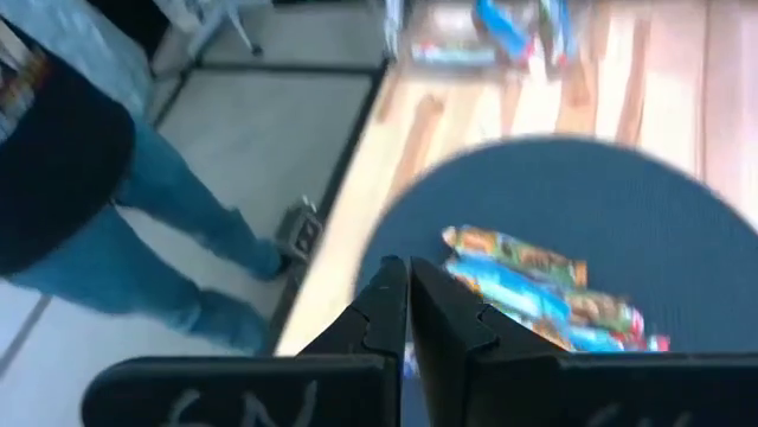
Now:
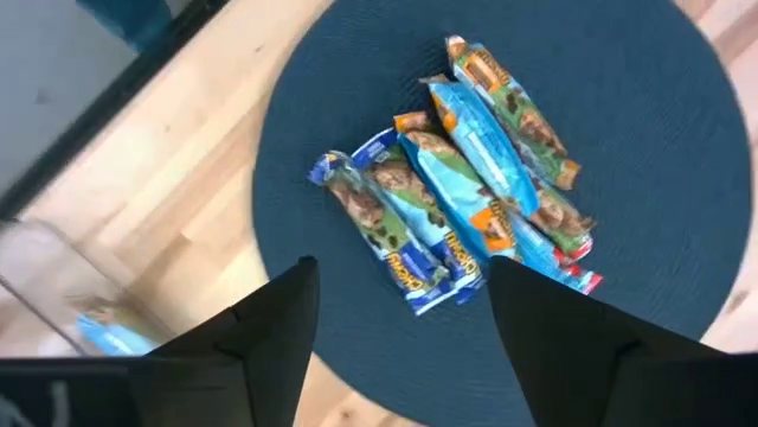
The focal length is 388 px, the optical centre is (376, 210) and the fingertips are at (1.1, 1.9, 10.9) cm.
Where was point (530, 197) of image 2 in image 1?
[558, 306]
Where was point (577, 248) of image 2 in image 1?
[630, 323]
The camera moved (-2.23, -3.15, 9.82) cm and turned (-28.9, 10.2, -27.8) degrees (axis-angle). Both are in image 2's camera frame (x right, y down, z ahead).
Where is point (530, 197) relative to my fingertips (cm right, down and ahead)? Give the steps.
In image 1: (558, 306)
Lens distortion: small
With the camera's turn undone = (558, 306) rotated by (28.9, -10.2, 27.8) degrees = (462, 166)
Disparity in x = 462 - 530 = -68 px
Pixels from centre = 462 - 376 = 86 px
Depth = (focal length * move right - pixels from centre * move ahead) / disparity = (388 * (-2.23) - 86 * 9.82) / (-68) = (-865.24 - 844.52) / (-68) = -1709.76 / (-68) = 25.1 cm
Right of the camera = (x - centre x) * depth / focal length = (530 - 376) * 25.1 / 388 = 10.0 cm
Down from the camera = (y - centre y) * depth / focal length = (197 - 210) * 25.1 / 388 = -0.8 cm
Offset = (right, down, depth) - fingertips = (10.0, -0.8, 25.1) - (1.1, 1.9, 10.9) = (8.9, -2.7, 14.2) cm
If I closed now, would that point be between the fingertips? no
